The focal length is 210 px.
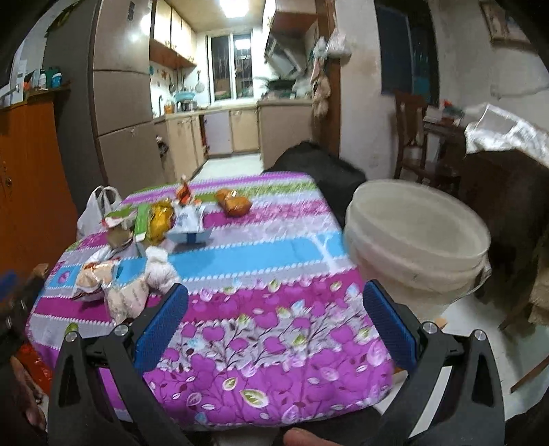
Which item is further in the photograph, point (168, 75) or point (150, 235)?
point (168, 75)

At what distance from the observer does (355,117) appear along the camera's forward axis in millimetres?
1313

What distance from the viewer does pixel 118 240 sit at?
304mm

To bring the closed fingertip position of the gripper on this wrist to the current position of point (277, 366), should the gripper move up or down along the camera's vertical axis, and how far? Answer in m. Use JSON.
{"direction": "down", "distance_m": 0.092}

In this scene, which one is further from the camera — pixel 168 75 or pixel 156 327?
pixel 168 75

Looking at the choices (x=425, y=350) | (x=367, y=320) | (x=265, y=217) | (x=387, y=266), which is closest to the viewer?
(x=425, y=350)

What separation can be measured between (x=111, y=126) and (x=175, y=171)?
1005mm

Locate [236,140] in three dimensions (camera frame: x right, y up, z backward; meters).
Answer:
(-0.611, 1.295, -2.956)

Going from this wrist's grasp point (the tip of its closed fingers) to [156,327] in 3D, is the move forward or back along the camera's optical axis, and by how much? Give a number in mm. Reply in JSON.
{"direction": "back", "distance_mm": 57}

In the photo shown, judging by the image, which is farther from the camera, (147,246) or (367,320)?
(147,246)

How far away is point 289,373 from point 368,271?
0.520 feet

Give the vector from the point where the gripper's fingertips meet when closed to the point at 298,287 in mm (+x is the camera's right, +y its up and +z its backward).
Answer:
(24, -37, -115)

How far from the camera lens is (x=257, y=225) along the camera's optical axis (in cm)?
36.5

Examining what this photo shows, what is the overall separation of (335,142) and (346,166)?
0.746 feet

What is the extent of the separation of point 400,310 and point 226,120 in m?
3.226

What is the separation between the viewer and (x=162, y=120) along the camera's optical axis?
1404mm

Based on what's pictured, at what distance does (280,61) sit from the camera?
2.091 metres

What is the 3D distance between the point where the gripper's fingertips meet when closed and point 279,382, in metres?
0.102

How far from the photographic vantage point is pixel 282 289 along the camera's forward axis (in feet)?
0.799

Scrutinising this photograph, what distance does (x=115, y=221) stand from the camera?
0.304 meters

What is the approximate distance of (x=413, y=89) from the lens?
125.2cm

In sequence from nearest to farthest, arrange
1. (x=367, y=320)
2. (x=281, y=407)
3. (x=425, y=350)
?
(x=425, y=350), (x=281, y=407), (x=367, y=320)

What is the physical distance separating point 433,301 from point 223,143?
3.226m

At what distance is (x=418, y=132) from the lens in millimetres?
1229

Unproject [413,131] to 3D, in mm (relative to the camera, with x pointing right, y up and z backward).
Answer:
(1031, 709, -1216)

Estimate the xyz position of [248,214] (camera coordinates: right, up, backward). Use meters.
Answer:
(-0.053, 0.023, -0.401)

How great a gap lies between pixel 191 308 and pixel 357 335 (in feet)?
0.613
